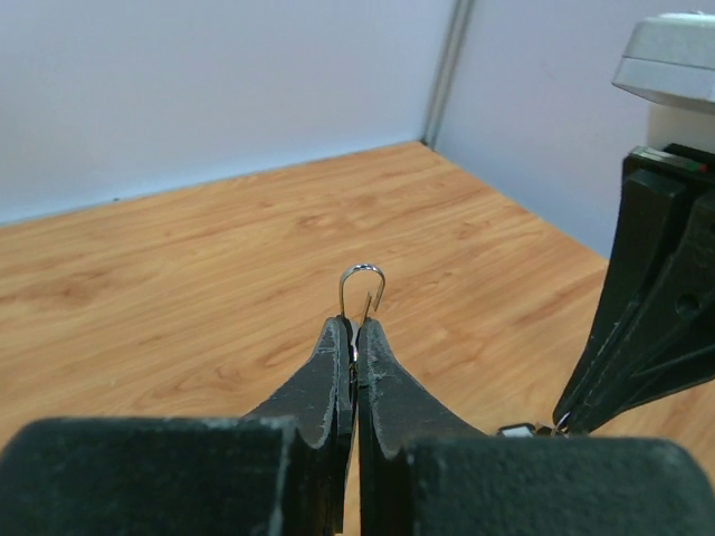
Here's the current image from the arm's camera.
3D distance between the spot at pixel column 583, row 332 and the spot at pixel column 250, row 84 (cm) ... 57.3
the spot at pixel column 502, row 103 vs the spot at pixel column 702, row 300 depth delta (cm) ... 69.2
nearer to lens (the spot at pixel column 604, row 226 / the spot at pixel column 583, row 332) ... spot at pixel column 583, row 332
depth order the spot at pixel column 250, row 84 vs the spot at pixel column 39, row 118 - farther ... spot at pixel column 250, row 84
